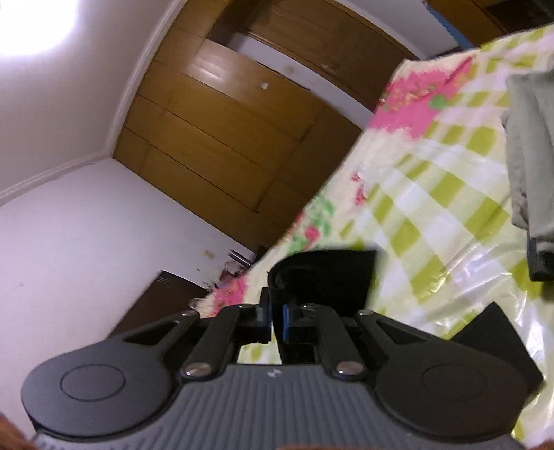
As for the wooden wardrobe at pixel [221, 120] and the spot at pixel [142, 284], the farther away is the wooden wardrobe at pixel [221, 120].
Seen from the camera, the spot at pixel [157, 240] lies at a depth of 2.2 m.
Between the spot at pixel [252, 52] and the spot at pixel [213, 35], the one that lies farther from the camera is the spot at pixel [252, 52].
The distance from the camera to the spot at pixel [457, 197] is 0.3 m.
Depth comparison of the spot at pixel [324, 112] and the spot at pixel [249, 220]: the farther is the spot at pixel [249, 220].
